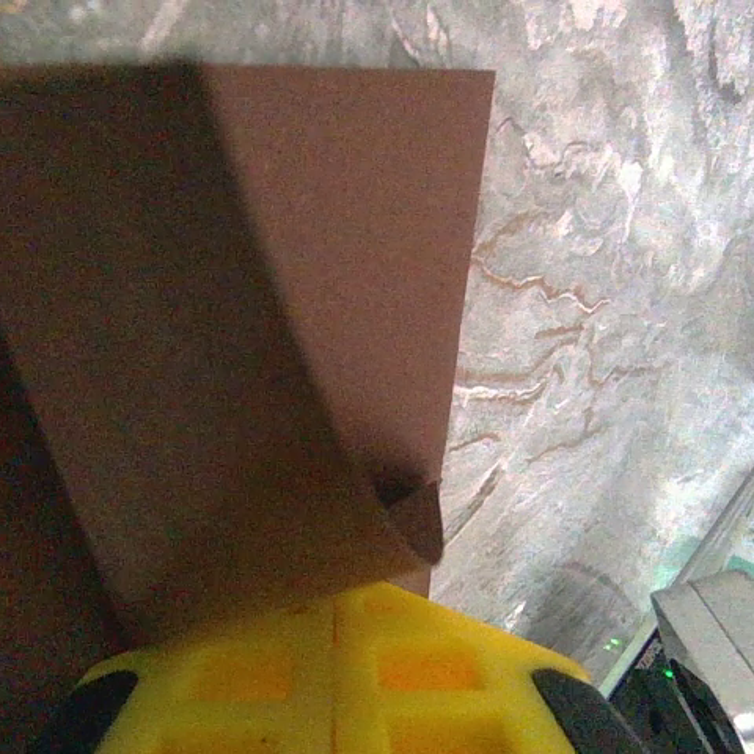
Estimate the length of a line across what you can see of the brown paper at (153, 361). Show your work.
Physical size ≈ 5.8 cm
Edge pixels: (153, 69), (153, 640)
Size in the image = 640 - 69 = 571 px
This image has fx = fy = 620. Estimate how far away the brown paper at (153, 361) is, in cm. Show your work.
Depth = focal length · physical size / size in the image = 620 · 5.8 / 571 = 6.3 cm
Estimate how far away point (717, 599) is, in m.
0.144
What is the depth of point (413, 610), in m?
0.076
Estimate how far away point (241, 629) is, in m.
0.072
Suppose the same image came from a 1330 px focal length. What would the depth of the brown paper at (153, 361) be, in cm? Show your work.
Depth = focal length · physical size / size in the image = 1330 · 5.8 / 571 = 13.5 cm
